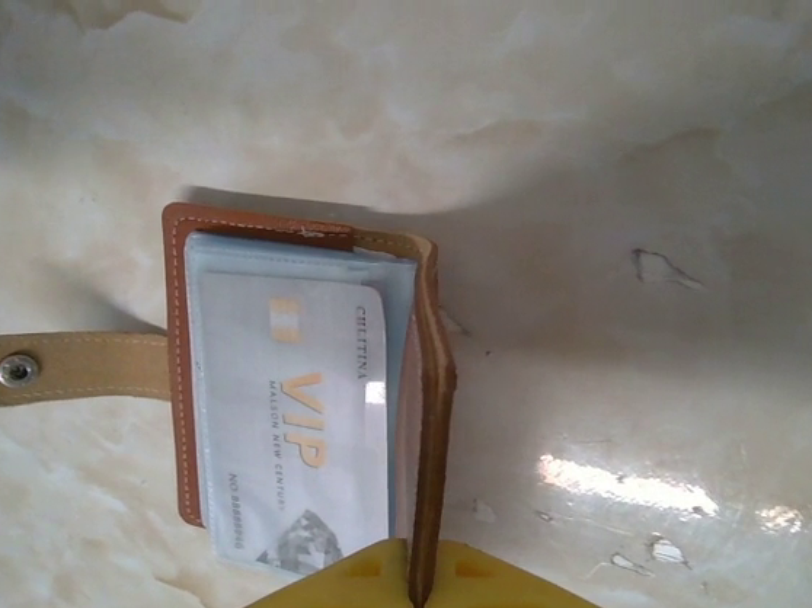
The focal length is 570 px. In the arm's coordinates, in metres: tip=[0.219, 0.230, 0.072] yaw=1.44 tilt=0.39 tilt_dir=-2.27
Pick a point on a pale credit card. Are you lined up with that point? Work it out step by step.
Pale credit card: pixel (290, 349)
Where the gripper would land: (499, 433)
Gap right in the image: about -0.050 m
Gap up in the image: about 0.023 m
Image right, in the arm's axes = (cos(yaw), sin(yaw)) = (cos(1.44), sin(1.44)) = (0.130, 0.991)
Image up, in the arm's axes = (-sin(yaw), cos(yaw)) = (-0.991, 0.130)
Move = gap right * image right + gap up * image up = -0.050 * (0.130, 0.991) + 0.023 * (-0.991, 0.130) = (-0.029, -0.047) m
Goal = tip + move = (0.219, 0.230) + (-0.029, -0.047) = (0.190, 0.183) m
Length of the move = sqrt((-0.029)^2 + (-0.047)^2) = 0.055 m
Lined up (within 0.02 m)? 0.055 >= 0.02, so no
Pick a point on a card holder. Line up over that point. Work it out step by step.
Card holder: pixel (15, 370)
Where the gripper would land: (499, 433)
Gap right in the image: about -0.134 m
Gap up in the image: about 0.014 m
Image right, in the arm's axes = (cos(yaw), sin(yaw)) = (cos(1.44), sin(1.44)) = (0.130, 0.991)
Image up, in the arm's axes = (-sin(yaw), cos(yaw)) = (-0.991, 0.130)
Move = gap right * image right + gap up * image up = -0.134 * (0.130, 0.991) + 0.014 * (-0.991, 0.130) = (-0.031, -0.131) m
Goal = tip + move = (0.219, 0.230) + (-0.031, -0.131) = (0.188, 0.099) m
Length of the move = sqrt((-0.031)^2 + (-0.131)^2) = 0.135 m
Lined up to begin with (within 0.02 m)? 0.135 >= 0.02, so no
